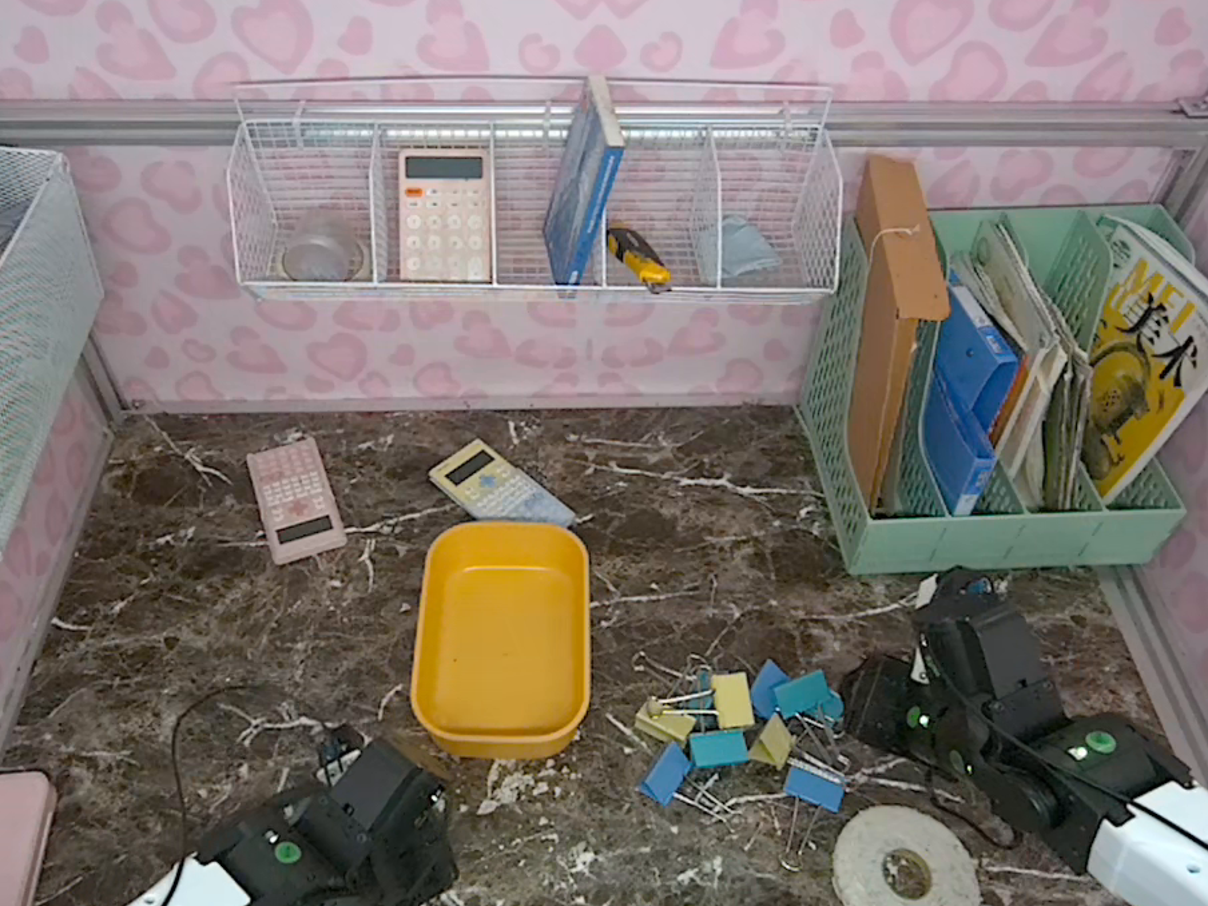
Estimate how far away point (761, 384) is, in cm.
126.1
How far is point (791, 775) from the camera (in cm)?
91.2
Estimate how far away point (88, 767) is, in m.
0.94
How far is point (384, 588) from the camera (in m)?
1.07
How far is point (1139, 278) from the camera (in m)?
1.01
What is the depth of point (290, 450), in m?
1.18
